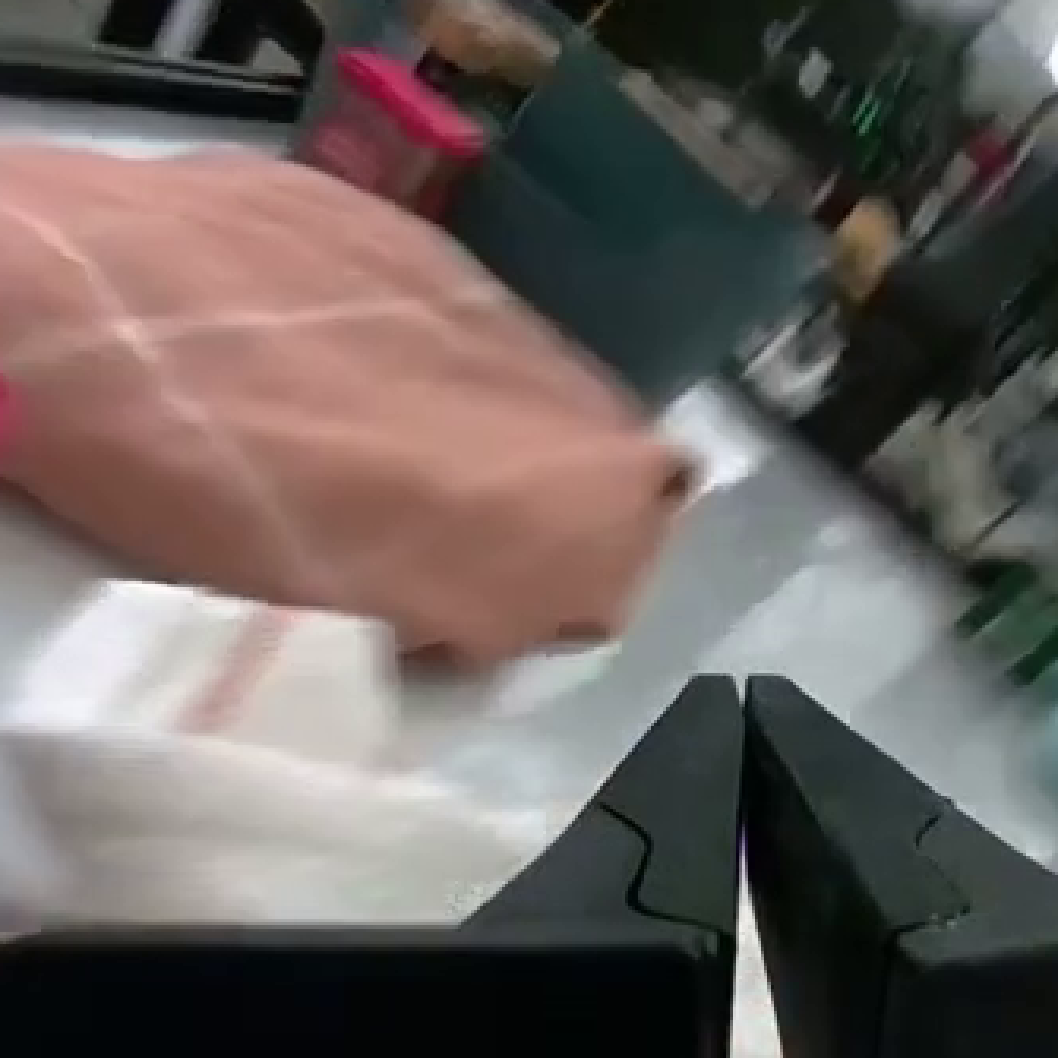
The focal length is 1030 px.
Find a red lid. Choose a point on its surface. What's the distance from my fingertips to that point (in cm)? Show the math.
Where the fingertips would meet: pixel (750, 728), depth ≈ 11.0 cm
Red lid: pixel (434, 118), depth ≈ 44.5 cm
Ahead = object depth − fingertip depth = 44.5 − 11.0 = 33.5 cm
Right of the fingertips ≈ -10.7 cm
Down from the fingertips ≈ -20.7 cm
Straight-line distance = √(ahead² + right² + down²) = √(33.5² + (-10.7)² + (-20.7)²) = 40.8 cm
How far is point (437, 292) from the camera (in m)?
0.392
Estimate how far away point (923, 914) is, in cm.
6.0
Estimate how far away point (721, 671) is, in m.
0.441
